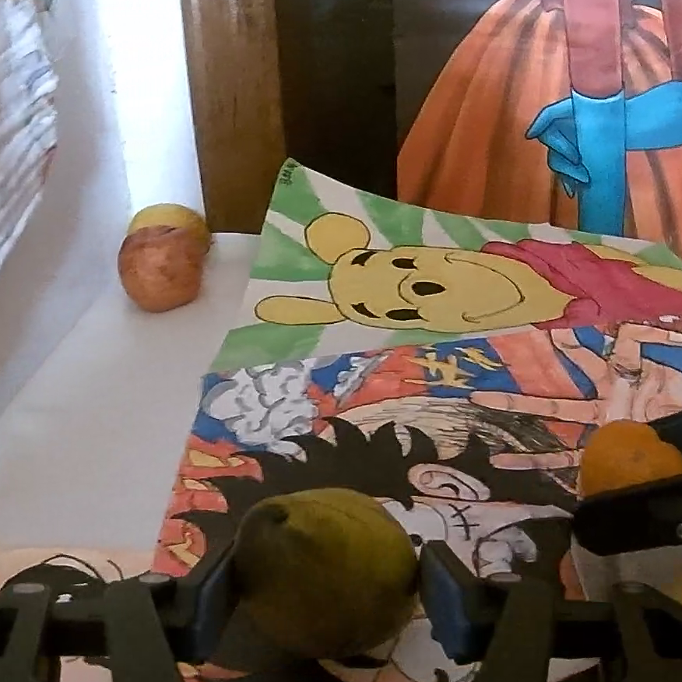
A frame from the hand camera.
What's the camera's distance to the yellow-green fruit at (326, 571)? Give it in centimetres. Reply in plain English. The camera is 13.1 centimeters from the yellow-green fruit at (326, 571).
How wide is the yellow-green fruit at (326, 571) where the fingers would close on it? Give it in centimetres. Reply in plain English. Looks like 4.5 centimeters.
